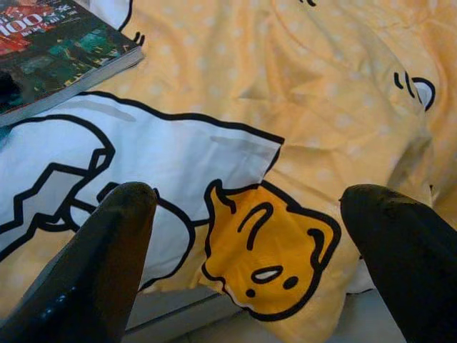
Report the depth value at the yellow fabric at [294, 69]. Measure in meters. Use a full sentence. In camera coordinates, the yellow fabric at [294, 69] has a depth of 0.244 meters.
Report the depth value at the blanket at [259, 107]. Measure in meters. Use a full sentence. In camera coordinates, the blanket at [259, 107] has a depth of 0.248 meters.
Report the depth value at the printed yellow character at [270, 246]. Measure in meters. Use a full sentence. In camera coordinates, the printed yellow character at [270, 246] has a depth of 0.234 meters.
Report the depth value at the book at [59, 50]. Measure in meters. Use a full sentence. In camera coordinates, the book at [59, 50] has a depth of 0.265 meters.
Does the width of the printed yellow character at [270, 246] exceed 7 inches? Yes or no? No.
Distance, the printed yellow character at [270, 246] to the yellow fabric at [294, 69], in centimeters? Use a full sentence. Taking depth into account, the printed yellow character at [270, 246] and the yellow fabric at [294, 69] are 14.9 centimeters apart.
